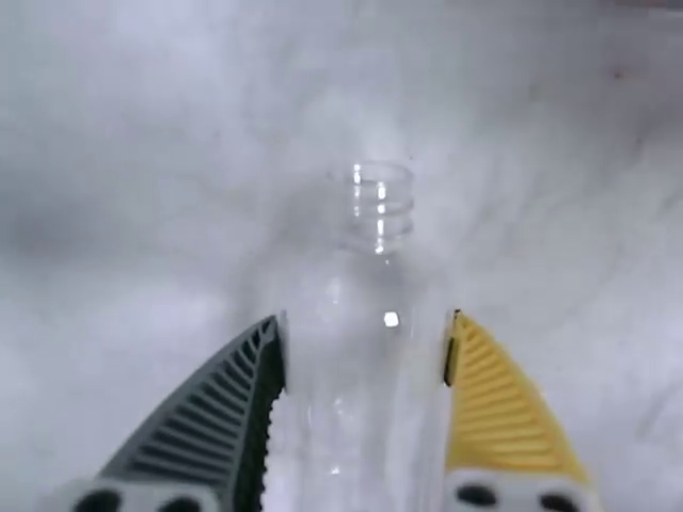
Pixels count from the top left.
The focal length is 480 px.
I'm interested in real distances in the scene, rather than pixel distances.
As the crow flies, the spot at pixel (176, 355) to the spot at pixel (75, 175) is 54 mm.
From the lens, the spot at pixel (163, 361) is about 135 mm away.
Relative to the camera, the spot at pixel (597, 342) is deeper than the spot at pixel (195, 113) by 26 mm.
Of the two, the spot at pixel (666, 468) and the spot at pixel (176, 355), the one nearest the camera is the spot at pixel (176, 355).
The picture puts the spot at pixel (75, 175) at a depth of 110 mm.
In this image, the depth of the spot at pixel (351, 171) is roughly 107 mm.
